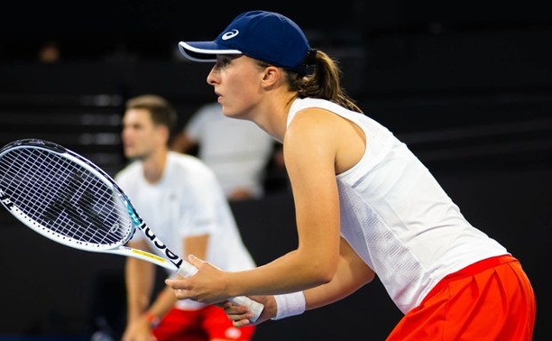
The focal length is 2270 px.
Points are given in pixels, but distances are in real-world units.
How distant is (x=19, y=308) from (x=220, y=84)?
25.3 ft

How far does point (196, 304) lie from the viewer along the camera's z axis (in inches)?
403

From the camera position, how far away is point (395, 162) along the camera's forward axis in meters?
5.52

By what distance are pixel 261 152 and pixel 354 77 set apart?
3.40 ft

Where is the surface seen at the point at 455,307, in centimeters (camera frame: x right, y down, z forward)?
(43, 33, 548)

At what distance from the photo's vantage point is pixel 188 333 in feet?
33.9

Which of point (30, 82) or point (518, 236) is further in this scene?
point (30, 82)

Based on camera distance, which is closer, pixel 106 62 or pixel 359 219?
pixel 359 219

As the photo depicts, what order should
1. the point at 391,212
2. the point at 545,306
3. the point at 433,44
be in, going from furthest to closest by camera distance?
the point at 433,44 > the point at 545,306 > the point at 391,212

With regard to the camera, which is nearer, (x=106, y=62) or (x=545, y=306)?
(x=545, y=306)

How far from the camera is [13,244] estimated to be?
1334 cm

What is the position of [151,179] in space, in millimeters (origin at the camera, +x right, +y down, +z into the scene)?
(-577, 44, 10572)

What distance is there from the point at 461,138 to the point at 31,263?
2.61 metres

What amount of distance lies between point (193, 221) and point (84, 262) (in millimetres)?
2956

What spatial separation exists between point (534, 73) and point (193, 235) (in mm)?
3680

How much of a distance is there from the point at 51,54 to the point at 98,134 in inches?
35.1

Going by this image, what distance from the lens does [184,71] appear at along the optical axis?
1563 cm

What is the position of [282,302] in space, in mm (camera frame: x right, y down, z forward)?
(18, 356, 6111)

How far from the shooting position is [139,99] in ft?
36.1

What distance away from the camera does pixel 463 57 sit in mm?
13670

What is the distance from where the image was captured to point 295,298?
20.2 ft

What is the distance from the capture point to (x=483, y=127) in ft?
43.5

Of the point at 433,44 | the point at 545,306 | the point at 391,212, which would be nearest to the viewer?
the point at 391,212
